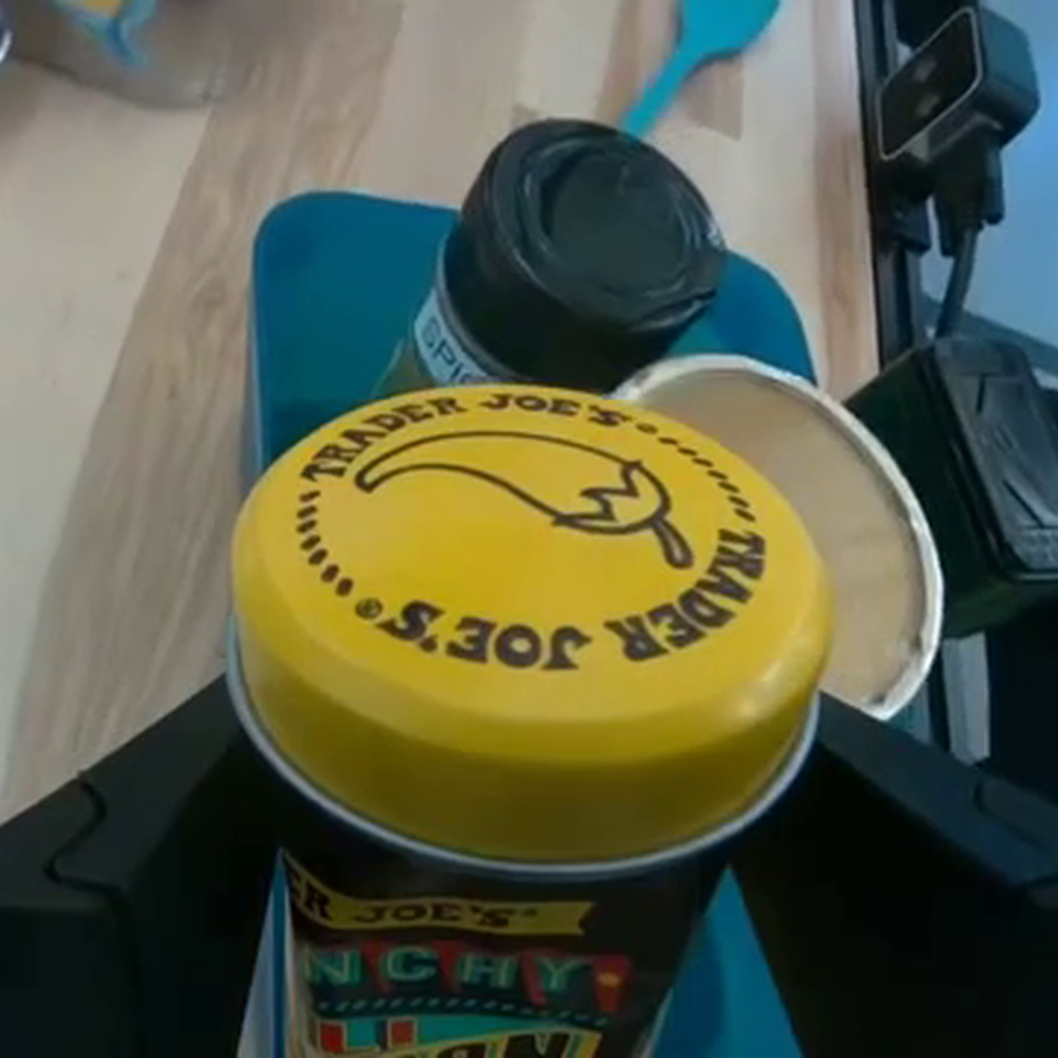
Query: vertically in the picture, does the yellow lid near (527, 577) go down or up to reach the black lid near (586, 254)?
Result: up
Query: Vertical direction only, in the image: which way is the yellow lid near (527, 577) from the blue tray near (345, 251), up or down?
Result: down
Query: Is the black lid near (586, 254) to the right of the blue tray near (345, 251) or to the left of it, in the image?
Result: right
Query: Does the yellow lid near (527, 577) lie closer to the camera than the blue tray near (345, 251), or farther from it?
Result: closer
